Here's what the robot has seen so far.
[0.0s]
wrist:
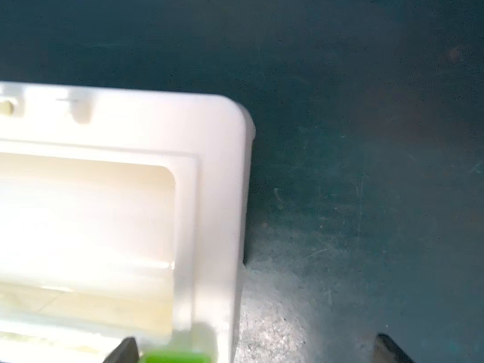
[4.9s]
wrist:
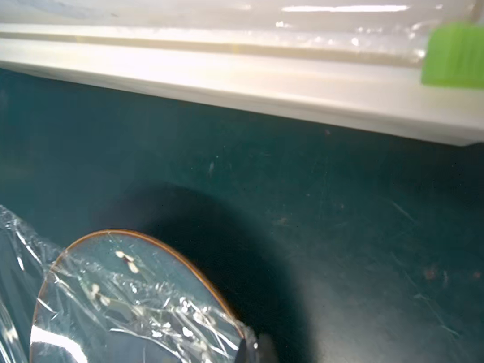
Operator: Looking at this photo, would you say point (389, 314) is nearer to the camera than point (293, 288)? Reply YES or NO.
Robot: YES.
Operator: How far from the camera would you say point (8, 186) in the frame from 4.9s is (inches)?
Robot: ~12.3 in.
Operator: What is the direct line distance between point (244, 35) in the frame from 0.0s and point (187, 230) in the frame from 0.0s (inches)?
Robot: ~4.2 in.
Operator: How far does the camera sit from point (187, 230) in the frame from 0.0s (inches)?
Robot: ~3.8 in.
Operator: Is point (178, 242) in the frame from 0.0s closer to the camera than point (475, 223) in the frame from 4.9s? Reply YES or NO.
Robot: YES.
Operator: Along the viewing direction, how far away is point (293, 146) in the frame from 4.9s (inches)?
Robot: ~6.6 in.
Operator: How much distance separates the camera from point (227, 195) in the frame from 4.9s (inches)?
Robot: ~7.4 in.
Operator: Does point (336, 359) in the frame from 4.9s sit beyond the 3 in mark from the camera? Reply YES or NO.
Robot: YES.
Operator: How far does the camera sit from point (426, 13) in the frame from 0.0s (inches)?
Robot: ~5.8 in.
